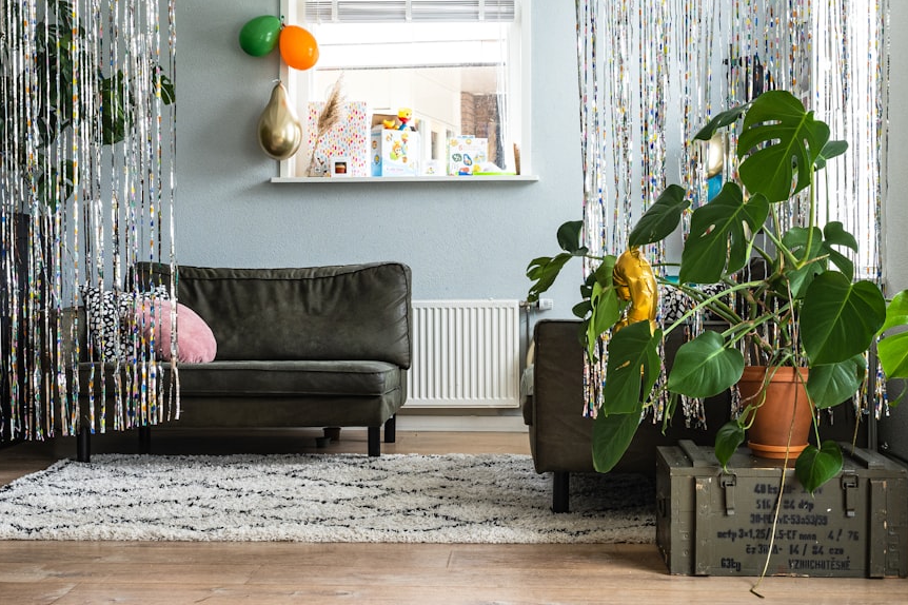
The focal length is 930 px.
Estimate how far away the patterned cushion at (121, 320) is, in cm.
312.7
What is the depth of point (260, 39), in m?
4.09
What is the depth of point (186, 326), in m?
3.39
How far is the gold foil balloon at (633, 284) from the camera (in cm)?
193.7
